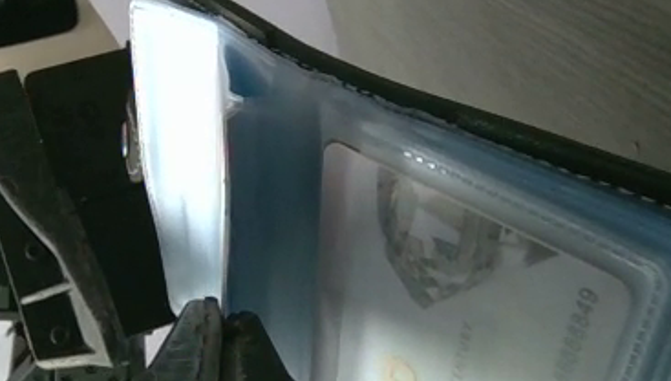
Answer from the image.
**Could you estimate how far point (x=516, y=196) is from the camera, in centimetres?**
Somewhere near 11.4 cm.

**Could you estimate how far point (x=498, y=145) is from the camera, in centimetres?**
Somewhere near 11.6 cm.

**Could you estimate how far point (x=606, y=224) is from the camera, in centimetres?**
Somewhere near 10.7 cm.

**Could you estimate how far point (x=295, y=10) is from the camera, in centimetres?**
Somewhere near 67.0 cm.

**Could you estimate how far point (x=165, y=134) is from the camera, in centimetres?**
Somewhere near 17.9 cm.

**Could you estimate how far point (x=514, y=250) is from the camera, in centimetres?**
Somewhere near 11.8 cm.

